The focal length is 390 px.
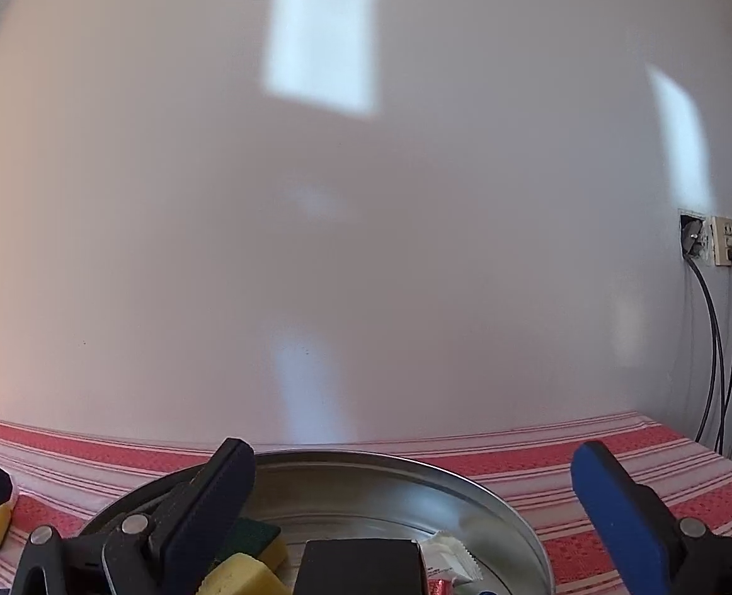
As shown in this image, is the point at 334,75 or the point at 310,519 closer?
the point at 310,519

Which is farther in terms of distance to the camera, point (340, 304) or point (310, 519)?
point (340, 304)

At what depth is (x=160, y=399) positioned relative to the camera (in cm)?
46.1

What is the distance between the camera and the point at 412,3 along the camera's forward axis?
434 mm

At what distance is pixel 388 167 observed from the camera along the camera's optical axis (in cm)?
44.6

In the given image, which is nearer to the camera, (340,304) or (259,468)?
(259,468)

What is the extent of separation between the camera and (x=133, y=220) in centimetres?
45.1

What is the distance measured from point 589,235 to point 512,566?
0.424 meters

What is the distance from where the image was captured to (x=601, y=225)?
45.0cm

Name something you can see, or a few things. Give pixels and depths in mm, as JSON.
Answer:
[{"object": "white packet", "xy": [452, 558], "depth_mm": 199}]

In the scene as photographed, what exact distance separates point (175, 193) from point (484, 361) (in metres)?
0.449

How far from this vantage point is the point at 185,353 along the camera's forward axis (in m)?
0.459

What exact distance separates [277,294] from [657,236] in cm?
53.9

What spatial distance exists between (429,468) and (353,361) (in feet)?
0.726

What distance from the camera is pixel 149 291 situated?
1.493 ft

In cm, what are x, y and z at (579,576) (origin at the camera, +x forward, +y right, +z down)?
(17.5, 13.5, 18.1)

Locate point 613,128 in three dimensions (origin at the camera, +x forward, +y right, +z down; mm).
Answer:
(442, 349, -258)

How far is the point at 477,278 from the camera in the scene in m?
0.453
